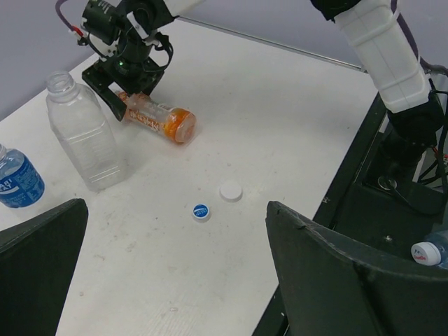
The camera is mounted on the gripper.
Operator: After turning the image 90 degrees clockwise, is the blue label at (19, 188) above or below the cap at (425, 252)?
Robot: Above.
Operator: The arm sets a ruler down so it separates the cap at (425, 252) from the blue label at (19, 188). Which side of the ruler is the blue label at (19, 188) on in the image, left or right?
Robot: Left.
